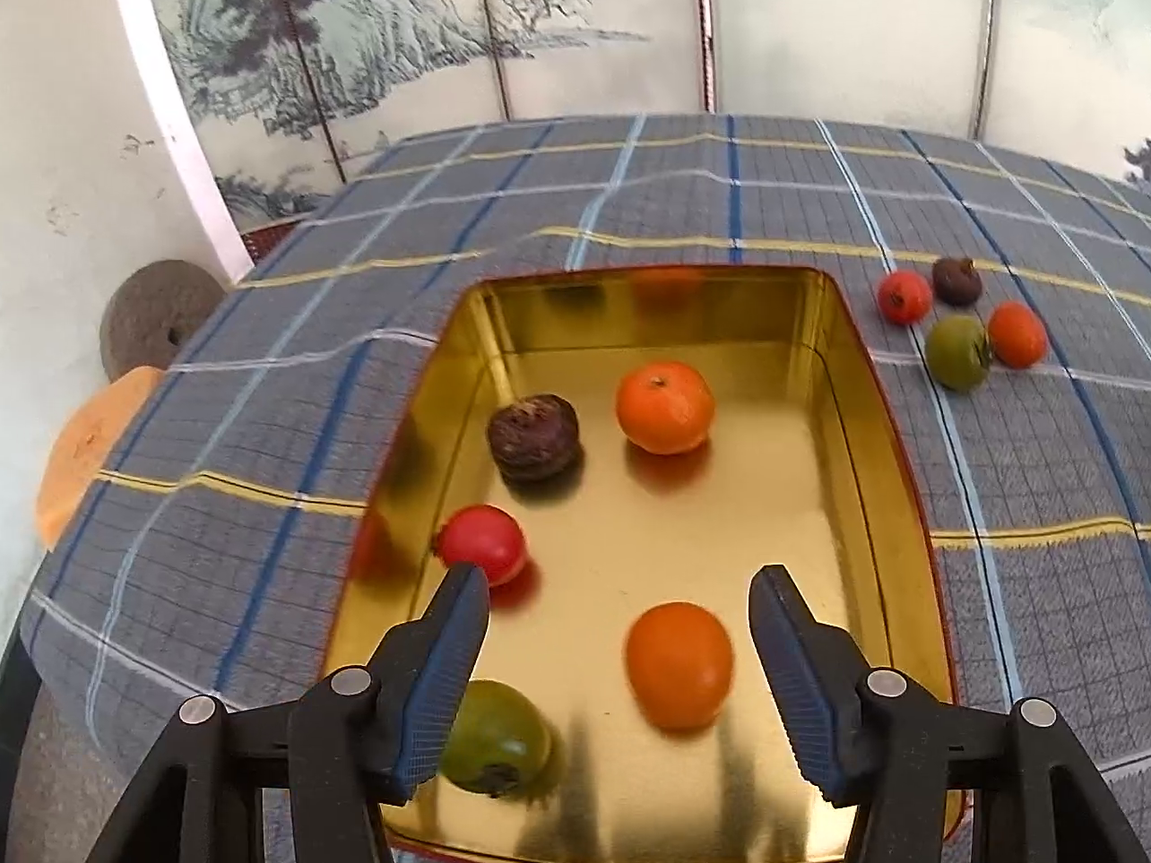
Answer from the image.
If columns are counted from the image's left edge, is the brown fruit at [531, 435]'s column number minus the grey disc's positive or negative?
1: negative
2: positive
2
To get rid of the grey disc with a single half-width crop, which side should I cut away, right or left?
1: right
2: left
2
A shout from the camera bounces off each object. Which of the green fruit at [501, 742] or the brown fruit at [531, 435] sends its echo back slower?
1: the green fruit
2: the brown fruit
2
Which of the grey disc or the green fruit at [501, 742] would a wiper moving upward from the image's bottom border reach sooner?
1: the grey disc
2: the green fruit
2
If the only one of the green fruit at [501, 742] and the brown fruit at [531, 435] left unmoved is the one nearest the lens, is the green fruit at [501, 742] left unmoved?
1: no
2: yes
2
